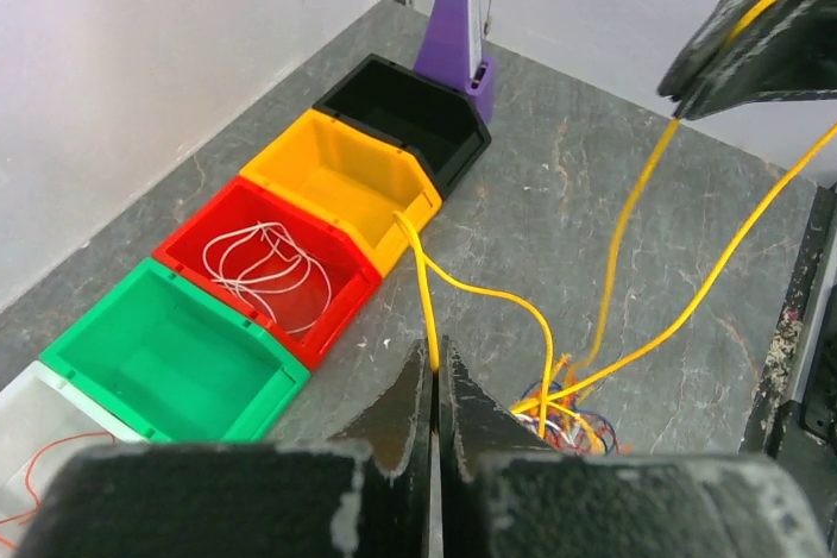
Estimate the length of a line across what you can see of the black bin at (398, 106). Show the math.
True size ~ 18.7 cm
Opposite edges: (350, 73), (475, 161)
Size in the image = sqrt((475 - 350)**2 + (161 - 73)**2) = 153 px
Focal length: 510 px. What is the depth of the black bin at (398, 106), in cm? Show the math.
Depth = focal length * true size / size in the image = 510 * 18.7 / 153 = 62.3 cm
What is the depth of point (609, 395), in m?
0.516
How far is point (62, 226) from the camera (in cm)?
54.4
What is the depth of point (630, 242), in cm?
61.3
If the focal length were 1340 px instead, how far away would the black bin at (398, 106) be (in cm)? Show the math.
Depth = focal length * true size / size in the image = 1340 * 18.7 / 153 = 163.8 cm
